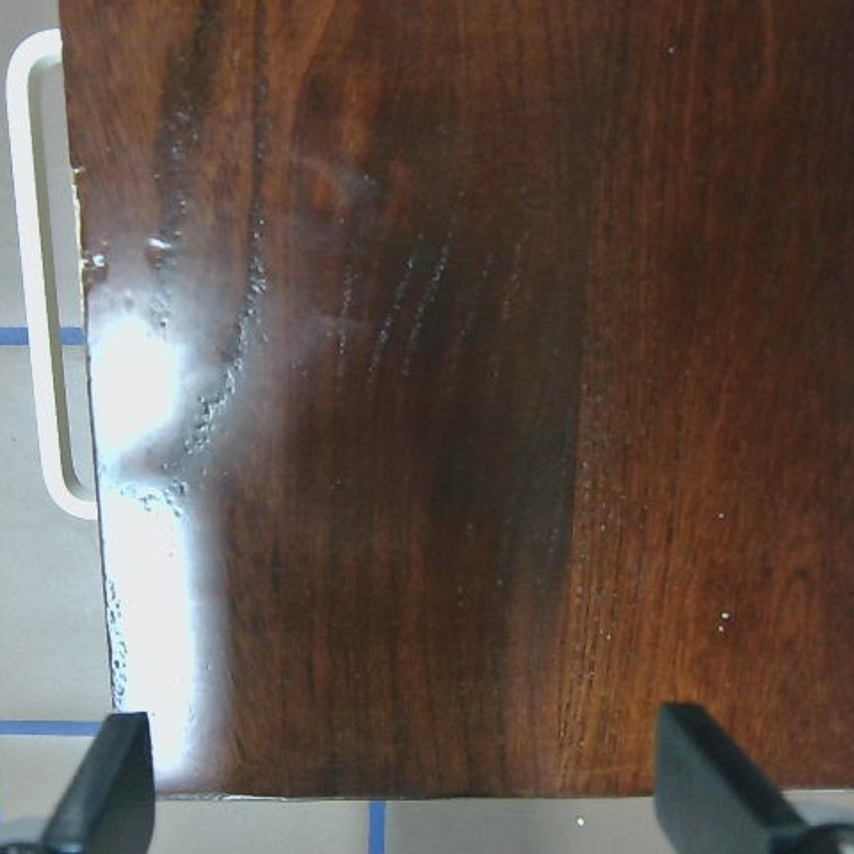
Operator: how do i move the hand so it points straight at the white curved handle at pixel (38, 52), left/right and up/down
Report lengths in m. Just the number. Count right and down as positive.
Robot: -0.110, -0.168
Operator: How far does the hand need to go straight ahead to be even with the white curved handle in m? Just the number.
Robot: 0.129
